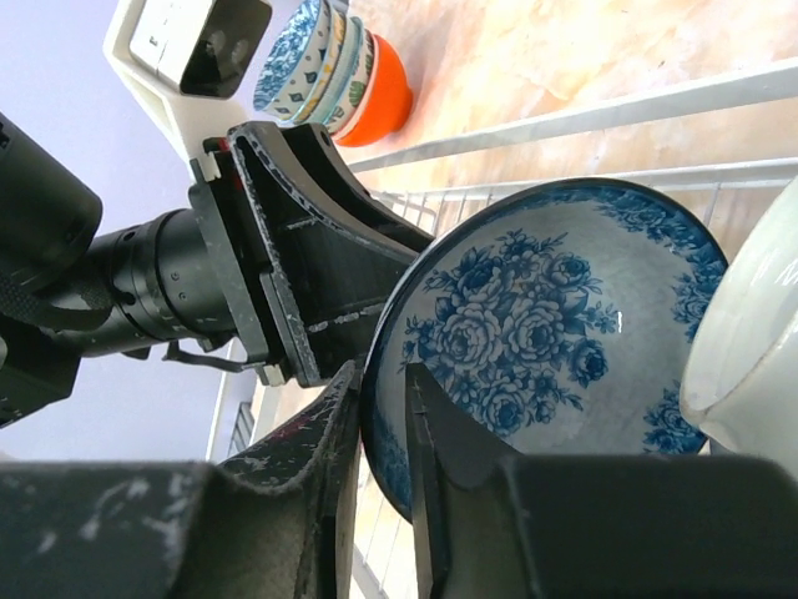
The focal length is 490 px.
Quick one: depth of the blue-flowered bowl at (552,312)? Measure in cm.
Answer:
approx. 16.4 cm
Measure how far the dish rack at (743,186) is from the gripper's fingertips. Measure in cm.
Answer:
approx. 17.5 cm
Please say whether the blue-flowered bowl at (552,312) lies to the right of the robot's hand. (Y/N)
Answer:
Y
